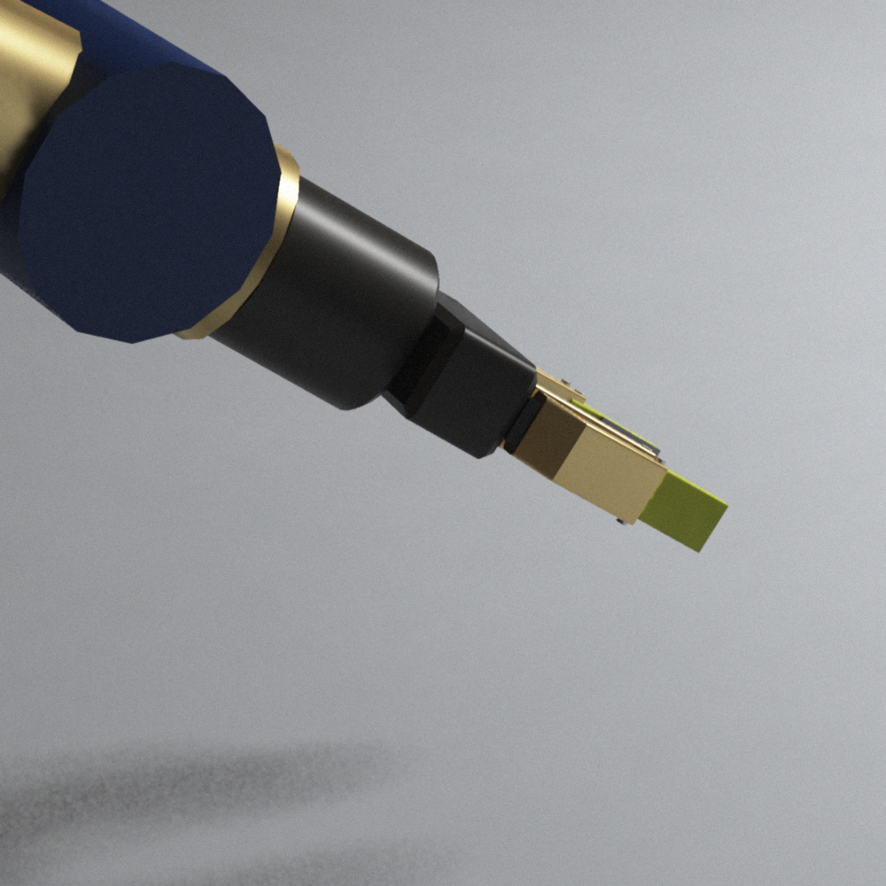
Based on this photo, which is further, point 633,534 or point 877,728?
point 633,534

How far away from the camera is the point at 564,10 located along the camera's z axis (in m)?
2.455

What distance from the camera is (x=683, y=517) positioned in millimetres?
1530

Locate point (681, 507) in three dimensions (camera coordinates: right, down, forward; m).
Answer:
(0.093, 0.025, 1.528)

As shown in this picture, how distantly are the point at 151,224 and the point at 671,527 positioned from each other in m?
0.251

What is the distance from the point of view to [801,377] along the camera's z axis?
76.51 inches

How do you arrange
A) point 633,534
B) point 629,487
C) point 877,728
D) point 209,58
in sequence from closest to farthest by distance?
point 629,487
point 877,728
point 633,534
point 209,58

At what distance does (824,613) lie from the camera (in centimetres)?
171.8

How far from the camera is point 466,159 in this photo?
222.6cm

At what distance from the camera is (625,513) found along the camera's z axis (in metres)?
1.504

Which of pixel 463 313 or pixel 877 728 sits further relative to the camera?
pixel 877 728

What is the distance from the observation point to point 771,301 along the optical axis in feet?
6.662

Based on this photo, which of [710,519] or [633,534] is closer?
[710,519]

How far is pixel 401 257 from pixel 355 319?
3.3 centimetres

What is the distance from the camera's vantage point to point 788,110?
228.4 cm

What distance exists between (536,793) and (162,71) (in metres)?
0.360

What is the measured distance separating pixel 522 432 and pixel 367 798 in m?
0.185

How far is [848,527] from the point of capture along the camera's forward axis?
1.793 metres

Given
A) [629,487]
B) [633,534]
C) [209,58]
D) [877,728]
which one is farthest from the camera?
[209,58]

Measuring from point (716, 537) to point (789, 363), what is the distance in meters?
0.197

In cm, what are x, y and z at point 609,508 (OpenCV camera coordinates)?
(6.3, 2.5, 150.0)

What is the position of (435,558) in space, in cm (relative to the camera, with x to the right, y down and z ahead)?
(-0.3, 5.2, 177.6)

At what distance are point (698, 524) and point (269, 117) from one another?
82.0 centimetres
